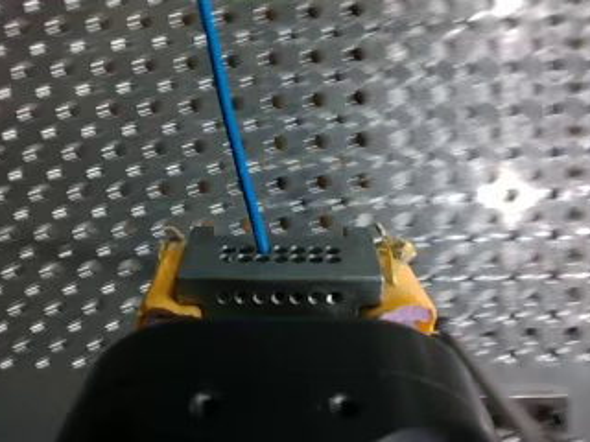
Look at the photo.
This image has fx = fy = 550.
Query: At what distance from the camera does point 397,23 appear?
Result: Estimated at 0.257 m.
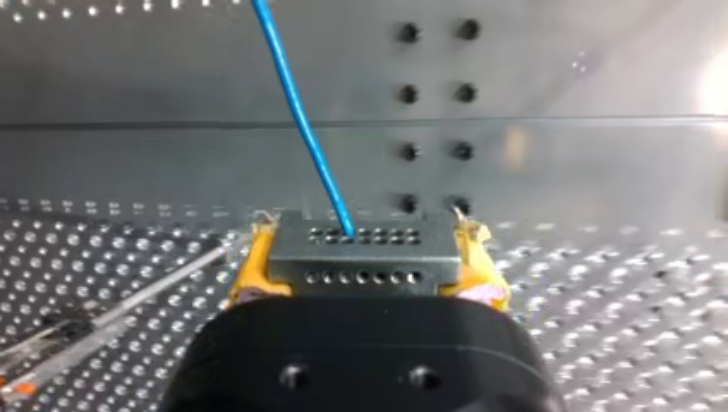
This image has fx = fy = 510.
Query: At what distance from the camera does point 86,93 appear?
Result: Estimated at 0.342 m.
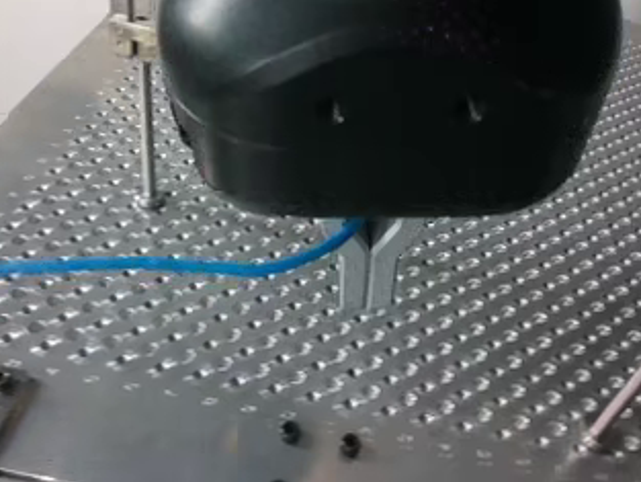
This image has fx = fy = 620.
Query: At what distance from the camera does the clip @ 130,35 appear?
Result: Estimated at 0.335 m.
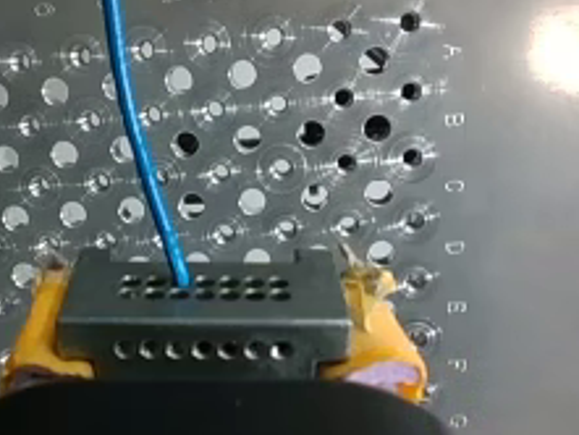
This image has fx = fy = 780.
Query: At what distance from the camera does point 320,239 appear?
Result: Estimated at 0.256 m.
